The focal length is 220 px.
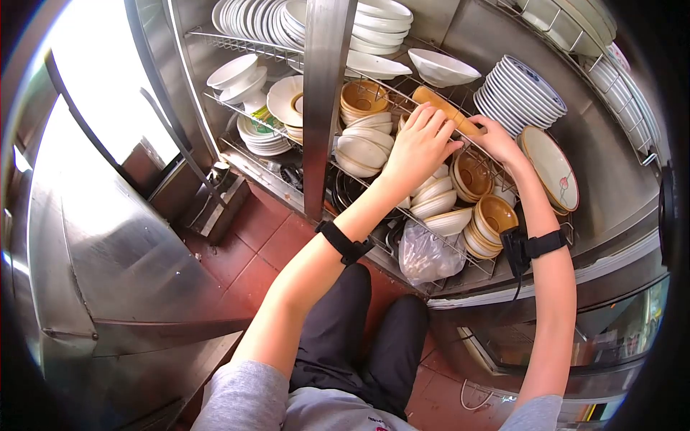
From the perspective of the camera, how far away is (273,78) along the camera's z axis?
589 mm

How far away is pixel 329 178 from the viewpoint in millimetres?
780

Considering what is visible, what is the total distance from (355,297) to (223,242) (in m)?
0.599

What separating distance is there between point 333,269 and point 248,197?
76.3 centimetres

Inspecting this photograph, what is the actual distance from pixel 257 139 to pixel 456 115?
2.480ft

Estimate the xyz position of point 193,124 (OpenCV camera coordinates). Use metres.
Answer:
(-0.567, -0.358, 0.666)

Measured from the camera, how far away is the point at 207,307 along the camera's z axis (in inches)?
31.48

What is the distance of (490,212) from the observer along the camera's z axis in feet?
1.541

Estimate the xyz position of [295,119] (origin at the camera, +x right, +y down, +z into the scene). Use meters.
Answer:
(-0.114, -0.252, 0.530)

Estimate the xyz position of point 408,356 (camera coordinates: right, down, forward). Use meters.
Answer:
(0.191, 0.387, 0.502)

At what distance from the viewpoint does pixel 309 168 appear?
1.882 ft

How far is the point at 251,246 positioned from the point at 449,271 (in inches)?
29.25

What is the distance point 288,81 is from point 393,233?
1.949ft

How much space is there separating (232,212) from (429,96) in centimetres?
81.4

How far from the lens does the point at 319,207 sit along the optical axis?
72.1 cm

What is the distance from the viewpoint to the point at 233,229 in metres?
0.862

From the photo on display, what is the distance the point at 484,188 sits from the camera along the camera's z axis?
0.510m

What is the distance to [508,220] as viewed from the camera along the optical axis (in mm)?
448
